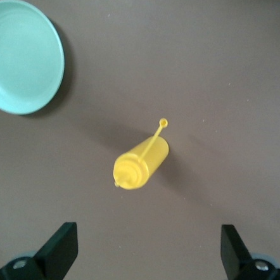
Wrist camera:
- Is the mustard bottle at 140,163 to the gripper's left or to its right?
- Left
- which way in the cam pic up or down so the jaws face the mustard bottle at 140,163
- Up
- Along the gripper's forward direction, how far do the fingertips have left to the mustard bottle at 140,163?
- 14.4 cm
